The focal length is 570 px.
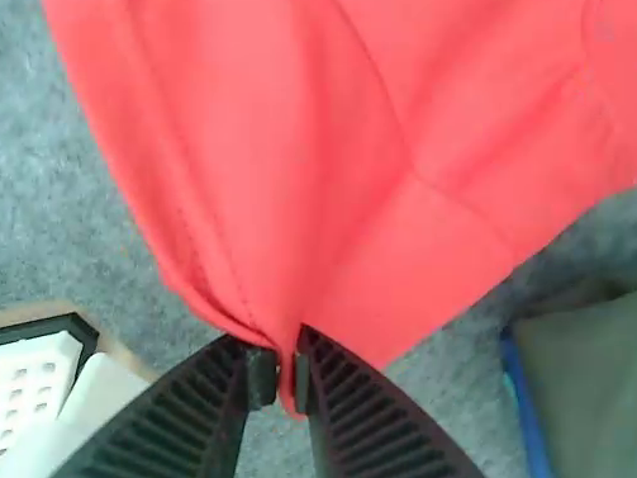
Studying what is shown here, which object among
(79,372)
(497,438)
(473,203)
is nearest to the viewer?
(473,203)

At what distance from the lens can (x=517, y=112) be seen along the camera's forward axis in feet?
0.658

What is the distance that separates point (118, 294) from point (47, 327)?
0.097ft

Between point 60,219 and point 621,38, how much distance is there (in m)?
0.211

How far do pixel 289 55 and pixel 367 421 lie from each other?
4.37 inches

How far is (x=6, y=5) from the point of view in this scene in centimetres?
18.8

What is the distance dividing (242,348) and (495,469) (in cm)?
19.5

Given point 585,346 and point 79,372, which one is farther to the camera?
point 79,372

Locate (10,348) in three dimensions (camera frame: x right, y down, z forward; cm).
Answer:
(-11.6, 4.1, 21.6)

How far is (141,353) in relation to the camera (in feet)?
0.749

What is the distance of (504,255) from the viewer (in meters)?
0.206

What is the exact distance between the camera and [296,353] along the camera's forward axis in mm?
131

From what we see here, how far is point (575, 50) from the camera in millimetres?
203

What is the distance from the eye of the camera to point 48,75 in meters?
0.196

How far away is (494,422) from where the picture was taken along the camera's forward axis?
260 mm

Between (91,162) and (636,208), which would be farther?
(636,208)

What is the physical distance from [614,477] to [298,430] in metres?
0.125

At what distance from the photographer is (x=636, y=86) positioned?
206 mm

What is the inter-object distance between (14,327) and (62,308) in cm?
2.0

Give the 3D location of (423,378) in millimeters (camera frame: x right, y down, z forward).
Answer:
(46, 61, 249)

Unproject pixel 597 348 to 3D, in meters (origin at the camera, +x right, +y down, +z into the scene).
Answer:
(0.099, 0.039, 0.204)

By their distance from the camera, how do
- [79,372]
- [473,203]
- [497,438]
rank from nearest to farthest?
[473,203] → [79,372] → [497,438]

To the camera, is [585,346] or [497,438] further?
[497,438]
